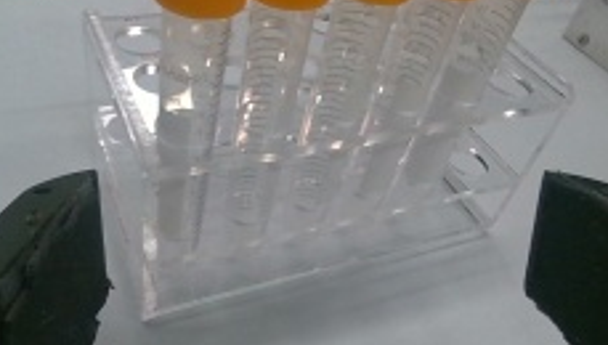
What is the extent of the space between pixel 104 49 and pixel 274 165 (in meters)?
0.067

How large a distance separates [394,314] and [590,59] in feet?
0.906

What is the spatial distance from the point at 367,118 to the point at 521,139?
0.538 feet

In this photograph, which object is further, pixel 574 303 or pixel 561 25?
pixel 561 25

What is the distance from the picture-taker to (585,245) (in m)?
0.087

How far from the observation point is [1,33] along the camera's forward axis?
11.71 inches

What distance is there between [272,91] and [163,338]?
0.091 metres

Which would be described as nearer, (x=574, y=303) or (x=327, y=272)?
(x=574, y=303)

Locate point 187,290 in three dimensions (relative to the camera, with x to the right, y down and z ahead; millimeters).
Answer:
(-41, 42, 199)

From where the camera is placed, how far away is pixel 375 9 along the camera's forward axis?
0.148m

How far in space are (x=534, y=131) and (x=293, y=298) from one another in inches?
7.29

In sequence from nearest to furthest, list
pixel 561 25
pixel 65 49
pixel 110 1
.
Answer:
pixel 65 49
pixel 110 1
pixel 561 25

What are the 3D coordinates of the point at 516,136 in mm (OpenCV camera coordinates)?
(112, -19, 316)

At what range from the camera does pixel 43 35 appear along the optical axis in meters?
0.302

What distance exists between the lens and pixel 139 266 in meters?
0.198

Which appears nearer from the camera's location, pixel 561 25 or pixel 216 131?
pixel 216 131

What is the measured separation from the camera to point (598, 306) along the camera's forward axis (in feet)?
0.276

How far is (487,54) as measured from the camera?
0.185 m

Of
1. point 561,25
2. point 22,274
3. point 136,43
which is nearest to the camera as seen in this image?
point 22,274

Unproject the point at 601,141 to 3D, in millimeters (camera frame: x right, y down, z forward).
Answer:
(162, -16, 330)

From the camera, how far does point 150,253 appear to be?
17.2 centimetres

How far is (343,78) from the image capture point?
0.166m

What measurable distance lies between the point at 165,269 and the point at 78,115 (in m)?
0.113
